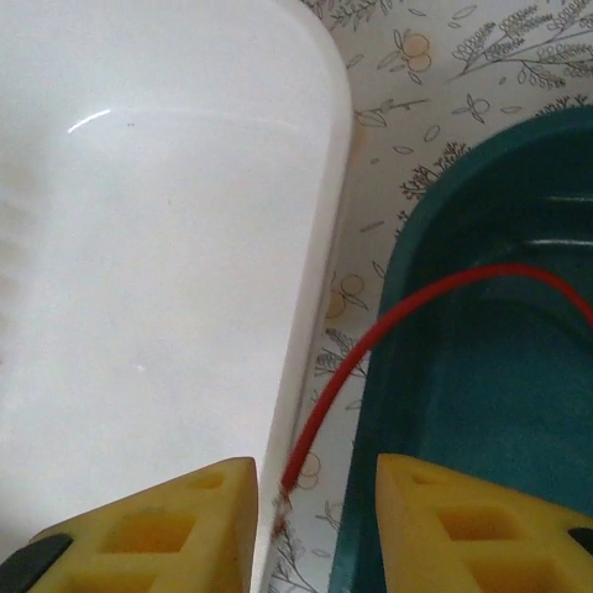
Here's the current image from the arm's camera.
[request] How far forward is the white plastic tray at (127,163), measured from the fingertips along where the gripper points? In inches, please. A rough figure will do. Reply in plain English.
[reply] Ignoring sideways offset, the white plastic tray at (127,163) is ahead of the fingertips along the tool axis by 6 in.
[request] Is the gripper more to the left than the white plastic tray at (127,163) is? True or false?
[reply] false
